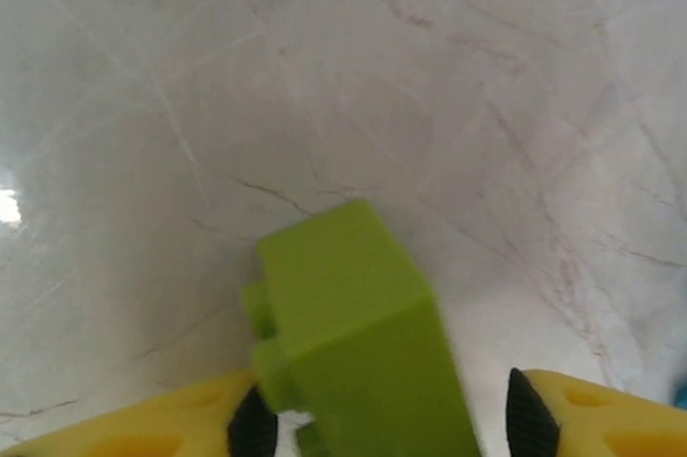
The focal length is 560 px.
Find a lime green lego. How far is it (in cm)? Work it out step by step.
Pixel: (360, 343)
Endpoints: (273, 409), (451, 357)
Apparent size = √((451 − 273)² + (409 − 357)²) = 185 px
Real size ≈ 2.3 cm
Distance = focal length × real size ÷ apparent size = 560 × 2.3 ÷ 185 = 7.0 cm
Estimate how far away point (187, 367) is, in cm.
9.4
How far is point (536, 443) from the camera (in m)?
0.07
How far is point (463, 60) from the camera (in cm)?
9.1
